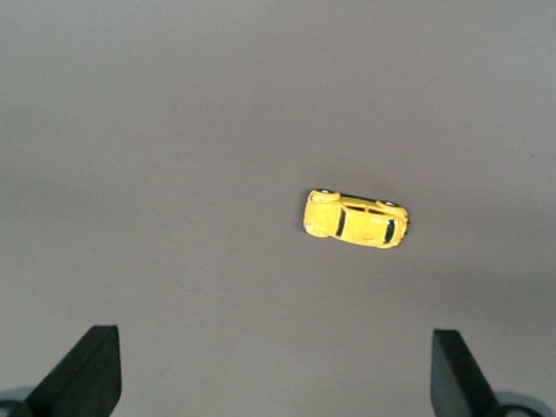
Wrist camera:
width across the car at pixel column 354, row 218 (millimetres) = 46
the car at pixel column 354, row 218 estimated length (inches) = 4.2
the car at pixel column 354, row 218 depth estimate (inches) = 20.7
